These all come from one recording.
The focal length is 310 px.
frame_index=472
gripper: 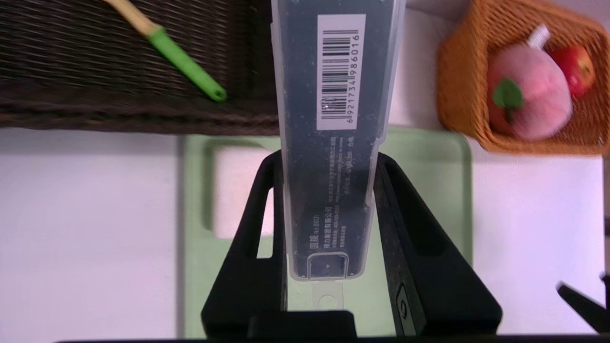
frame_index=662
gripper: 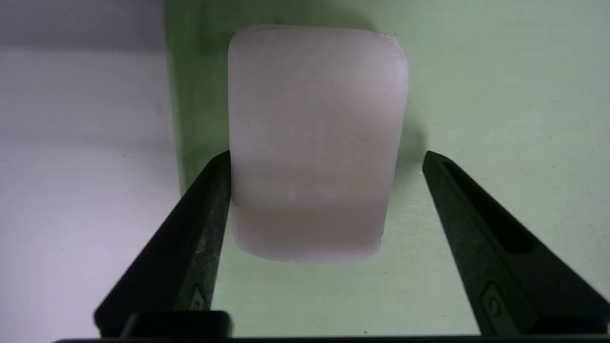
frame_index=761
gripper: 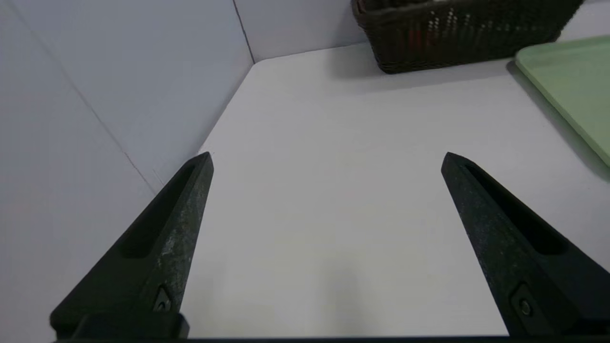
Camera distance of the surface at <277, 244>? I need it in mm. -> 274 mm.
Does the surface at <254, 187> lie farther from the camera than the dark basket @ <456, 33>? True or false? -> False.
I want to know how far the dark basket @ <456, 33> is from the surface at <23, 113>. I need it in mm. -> 473 mm.
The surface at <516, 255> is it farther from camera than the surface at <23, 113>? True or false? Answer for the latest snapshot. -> False.
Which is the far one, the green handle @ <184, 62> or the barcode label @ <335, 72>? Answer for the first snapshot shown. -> The green handle.
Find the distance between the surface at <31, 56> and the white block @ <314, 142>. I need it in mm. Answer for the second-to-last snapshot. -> 130 mm.
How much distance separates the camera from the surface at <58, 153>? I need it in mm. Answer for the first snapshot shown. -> 256 mm.
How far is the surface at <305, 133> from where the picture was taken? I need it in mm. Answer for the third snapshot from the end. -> 102 mm.
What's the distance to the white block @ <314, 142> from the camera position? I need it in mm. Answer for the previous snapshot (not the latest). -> 104 mm.
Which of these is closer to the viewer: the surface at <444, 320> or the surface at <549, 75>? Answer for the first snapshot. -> The surface at <444, 320>.
